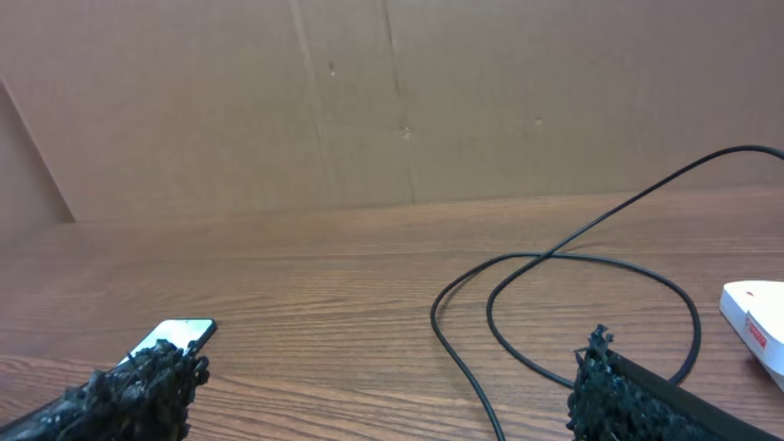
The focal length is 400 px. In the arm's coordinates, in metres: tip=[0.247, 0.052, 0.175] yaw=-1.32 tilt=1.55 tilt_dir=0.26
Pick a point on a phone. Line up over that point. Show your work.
Phone: pixel (184, 331)
Spot straight below the gripper: below the image
Error right in the image ≈ -0.261 m
Error up in the image ≈ 0.263 m
Image right, in the arm's axes = (cos(yaw), sin(yaw)) = (cos(-1.32), sin(-1.32)) = (0.248, -0.969)
Image up, in the arm's axes = (-sin(yaw), cos(yaw)) = (0.969, 0.248)
Move = error right · image right + error up · image up = -0.261 · (0.248, -0.969) + 0.263 · (0.969, 0.248) = (0.190, 0.318) m
Target = tip + move = (0.247, 0.052) + (0.190, 0.318) = (0.437, 0.370) m
Distance to move = √(0.190² + 0.318²) = 0.370 m
Lined up already (within 0.02 m)? 0.370 ≥ 0.02, so no
